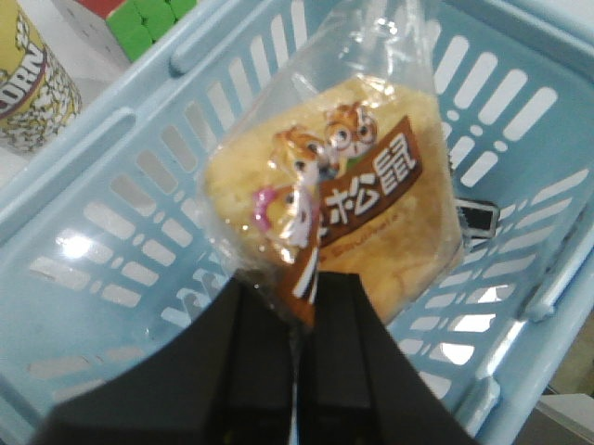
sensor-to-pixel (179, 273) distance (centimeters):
37
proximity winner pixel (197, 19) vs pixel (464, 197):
pixel (197, 19)
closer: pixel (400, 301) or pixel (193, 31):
pixel (400, 301)
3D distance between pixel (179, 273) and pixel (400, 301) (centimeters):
26
